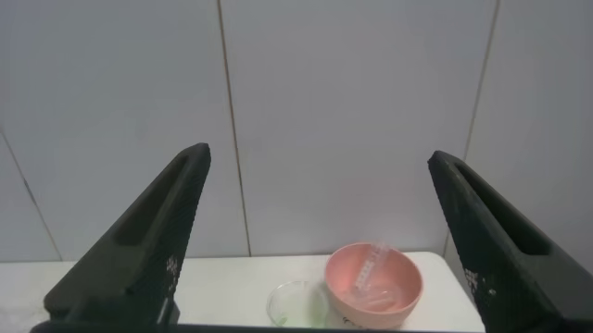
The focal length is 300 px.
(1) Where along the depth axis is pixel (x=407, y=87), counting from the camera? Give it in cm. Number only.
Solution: 47.4
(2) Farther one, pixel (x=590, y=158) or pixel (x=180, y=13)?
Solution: pixel (x=590, y=158)
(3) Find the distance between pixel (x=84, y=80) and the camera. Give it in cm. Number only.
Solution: 47.2
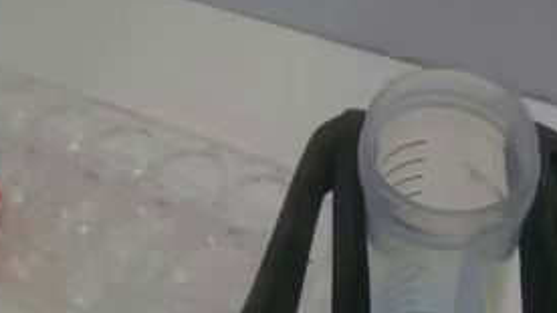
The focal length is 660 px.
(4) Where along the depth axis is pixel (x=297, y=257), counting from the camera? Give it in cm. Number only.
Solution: 9.4
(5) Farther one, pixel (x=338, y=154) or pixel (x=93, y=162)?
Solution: pixel (x=93, y=162)
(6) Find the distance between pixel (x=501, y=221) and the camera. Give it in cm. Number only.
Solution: 10.1
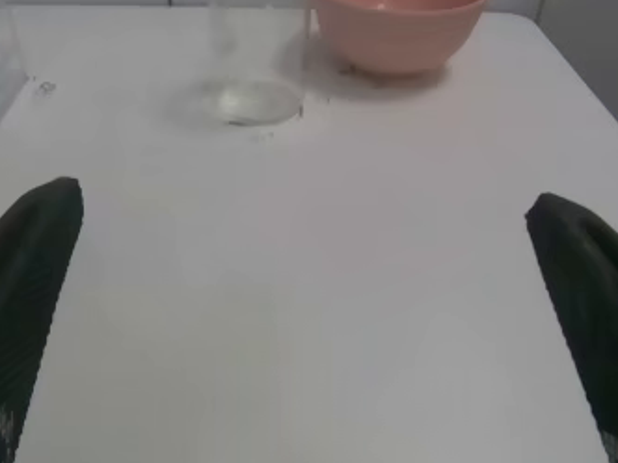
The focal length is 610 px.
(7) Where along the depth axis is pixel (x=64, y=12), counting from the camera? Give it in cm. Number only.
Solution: 62.5
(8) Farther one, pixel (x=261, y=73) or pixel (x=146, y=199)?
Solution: pixel (x=261, y=73)
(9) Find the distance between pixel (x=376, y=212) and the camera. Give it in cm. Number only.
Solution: 39.2
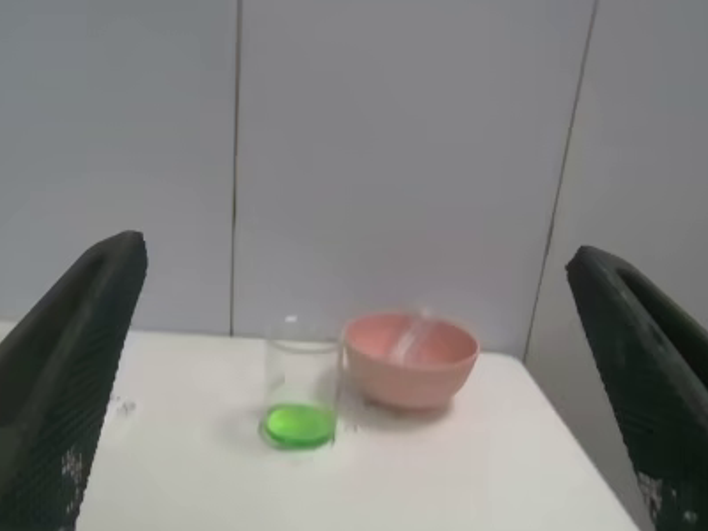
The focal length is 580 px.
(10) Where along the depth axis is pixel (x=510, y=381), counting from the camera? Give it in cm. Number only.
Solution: 71.0
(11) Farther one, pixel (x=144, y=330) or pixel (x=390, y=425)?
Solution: pixel (x=144, y=330)
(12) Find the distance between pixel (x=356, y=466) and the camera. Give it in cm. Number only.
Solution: 52.4
